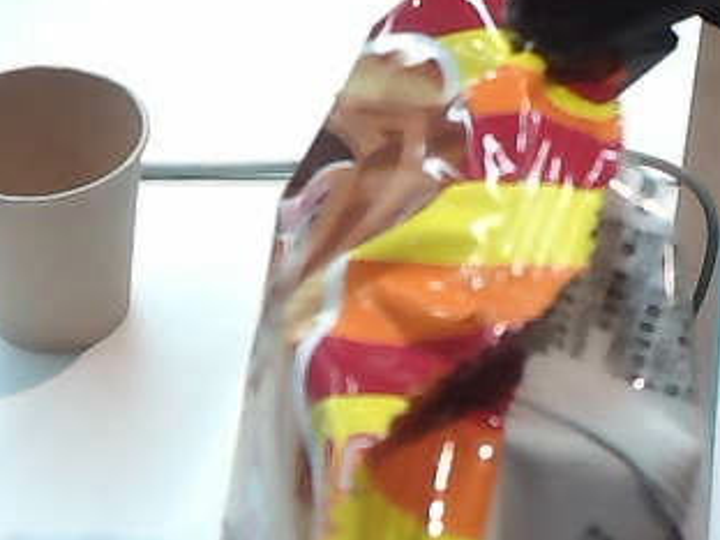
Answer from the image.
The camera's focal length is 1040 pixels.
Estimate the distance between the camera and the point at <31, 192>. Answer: 44.1cm
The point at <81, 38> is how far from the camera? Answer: 59.5cm
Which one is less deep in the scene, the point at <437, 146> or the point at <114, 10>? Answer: The point at <437, 146>
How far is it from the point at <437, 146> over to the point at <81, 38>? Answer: 50.6cm
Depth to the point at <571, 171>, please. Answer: 12.3cm
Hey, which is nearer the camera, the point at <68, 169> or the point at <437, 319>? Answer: The point at <437, 319>
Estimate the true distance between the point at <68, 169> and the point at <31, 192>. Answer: 1.7cm
